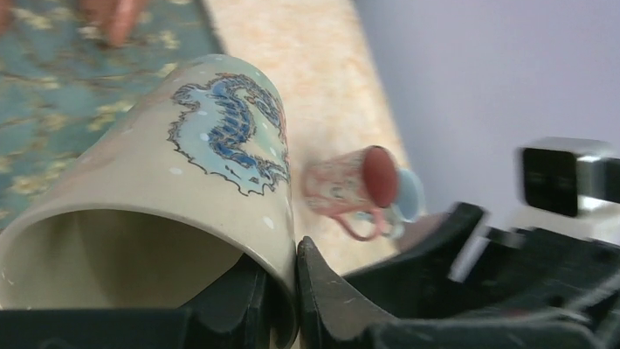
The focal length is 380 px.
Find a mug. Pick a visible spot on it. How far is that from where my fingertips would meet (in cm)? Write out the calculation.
Where the fingertips would meet: pixel (283, 246), depth ~ 14.9 cm
Mug: pixel (349, 183), depth ~ 50.7 cm
Ahead = object depth - fingertip depth = 50.7 - 14.9 = 35.8 cm
Right of the fingertips ~ 8.9 cm
Down from the fingertips ~ -3.8 cm
Distance = sqrt(ahead**2 + right**2 + down**2) = sqrt(35.8**2 + 8.9**2 + (-3.8)**2) = 37.1 cm
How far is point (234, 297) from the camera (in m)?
0.09
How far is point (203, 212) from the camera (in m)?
0.10
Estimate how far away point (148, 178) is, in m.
0.10
